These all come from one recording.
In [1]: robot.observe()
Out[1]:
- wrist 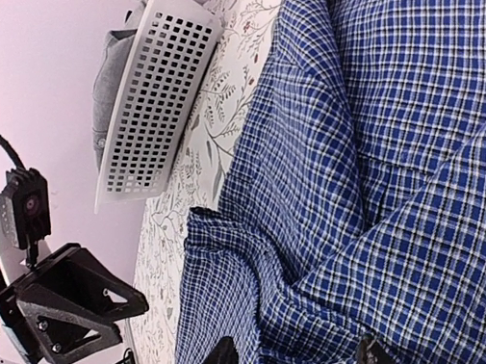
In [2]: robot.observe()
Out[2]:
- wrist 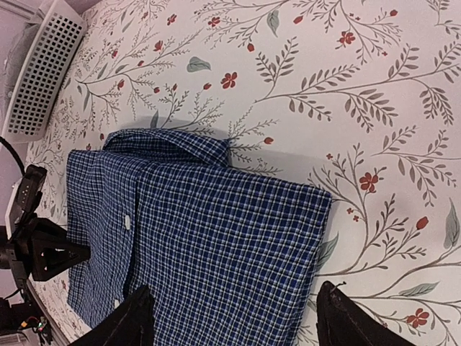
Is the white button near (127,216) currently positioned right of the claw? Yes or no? no
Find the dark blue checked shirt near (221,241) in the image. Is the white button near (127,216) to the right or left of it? left
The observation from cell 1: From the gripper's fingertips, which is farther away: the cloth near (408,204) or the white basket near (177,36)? white basket
